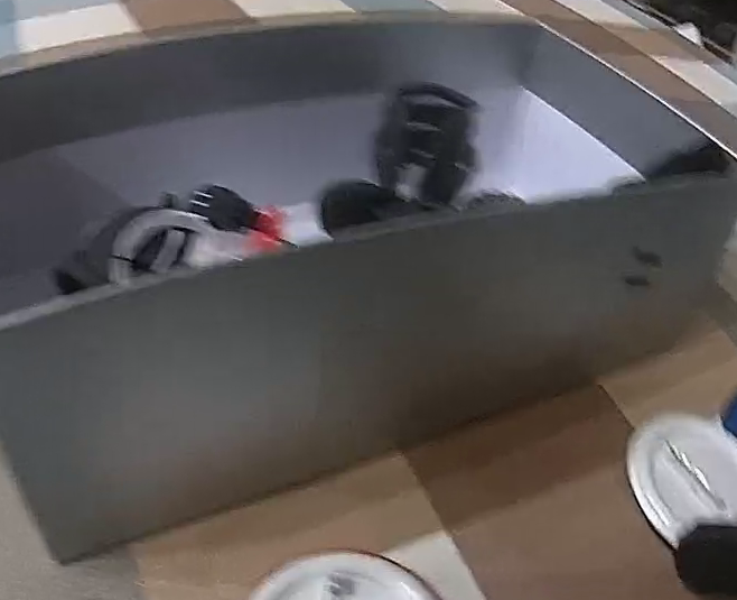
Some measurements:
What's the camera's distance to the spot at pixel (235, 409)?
Approximately 116 millimeters.
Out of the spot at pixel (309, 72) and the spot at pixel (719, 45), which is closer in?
The spot at pixel (309, 72) is nearer the lens.
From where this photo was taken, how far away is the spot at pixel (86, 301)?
87 millimeters.
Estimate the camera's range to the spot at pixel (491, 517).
Roughly 144 millimeters.
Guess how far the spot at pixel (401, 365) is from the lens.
Depth: 131 millimeters.
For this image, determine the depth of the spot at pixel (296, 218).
Roughly 209 millimeters.
